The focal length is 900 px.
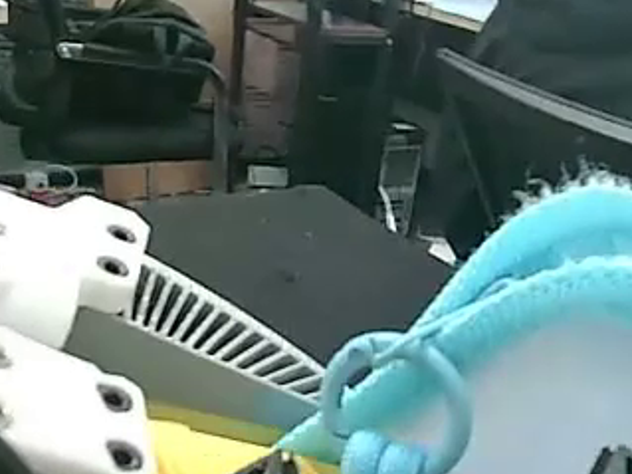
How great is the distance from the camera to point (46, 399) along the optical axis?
12.5cm

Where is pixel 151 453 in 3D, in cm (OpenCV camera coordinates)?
(-2.4, 3.2, 13.1)

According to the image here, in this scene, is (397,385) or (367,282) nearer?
(397,385)

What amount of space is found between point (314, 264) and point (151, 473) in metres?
0.499

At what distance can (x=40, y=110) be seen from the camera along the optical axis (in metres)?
1.907

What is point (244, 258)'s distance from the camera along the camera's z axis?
2.032 feet

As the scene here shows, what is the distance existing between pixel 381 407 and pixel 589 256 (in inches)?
1.85

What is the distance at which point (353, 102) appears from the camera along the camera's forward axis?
2251mm

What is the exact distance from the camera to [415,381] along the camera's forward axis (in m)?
0.157

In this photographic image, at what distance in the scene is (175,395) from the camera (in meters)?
0.171

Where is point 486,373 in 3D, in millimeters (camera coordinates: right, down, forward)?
(31, 25, 160)

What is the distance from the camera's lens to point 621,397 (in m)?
0.166

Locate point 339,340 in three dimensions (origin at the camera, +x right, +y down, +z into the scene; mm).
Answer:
(14, 62, 533)

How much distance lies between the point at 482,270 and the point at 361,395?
0.032 metres

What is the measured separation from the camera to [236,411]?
0.176m

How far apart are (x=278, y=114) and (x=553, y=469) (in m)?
2.266

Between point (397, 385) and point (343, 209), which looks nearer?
point (397, 385)

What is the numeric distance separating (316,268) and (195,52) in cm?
142.9

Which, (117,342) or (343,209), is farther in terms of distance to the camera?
(343,209)

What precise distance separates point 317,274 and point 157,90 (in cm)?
146.9

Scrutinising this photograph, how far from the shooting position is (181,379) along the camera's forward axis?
17.0 cm
